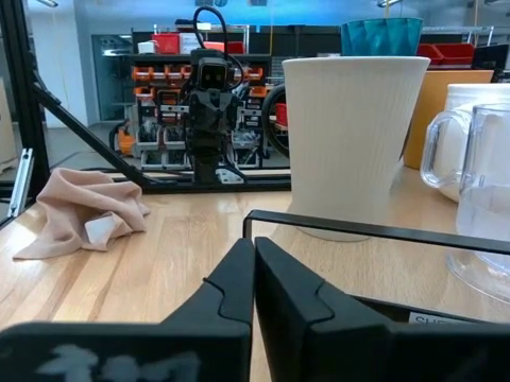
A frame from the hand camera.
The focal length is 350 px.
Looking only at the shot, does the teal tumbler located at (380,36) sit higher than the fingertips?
Yes.

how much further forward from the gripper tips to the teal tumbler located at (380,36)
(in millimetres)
Roughly 317 millimetres.

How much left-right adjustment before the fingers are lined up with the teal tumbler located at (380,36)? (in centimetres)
Something like 16.7 centimetres to the right.

